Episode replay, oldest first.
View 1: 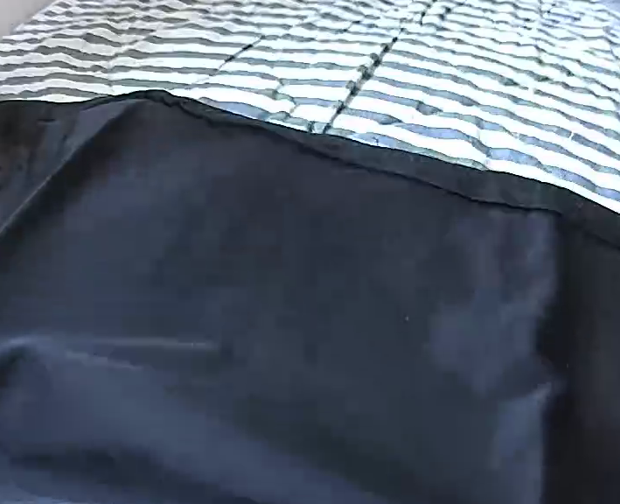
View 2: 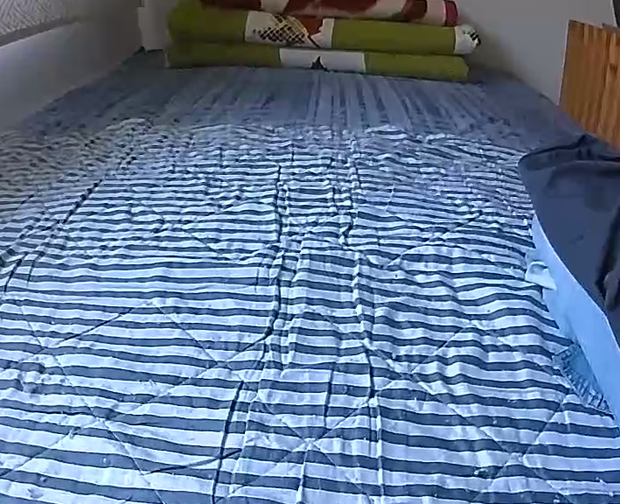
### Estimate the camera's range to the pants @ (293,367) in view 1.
Maybe 16.1 cm.

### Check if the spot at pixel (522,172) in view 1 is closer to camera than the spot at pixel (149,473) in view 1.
No.

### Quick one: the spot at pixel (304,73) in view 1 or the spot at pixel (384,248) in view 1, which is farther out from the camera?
The more distant is the spot at pixel (304,73) in view 1.

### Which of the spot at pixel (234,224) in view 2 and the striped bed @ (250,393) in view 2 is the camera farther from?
The farther one is the spot at pixel (234,224) in view 2.

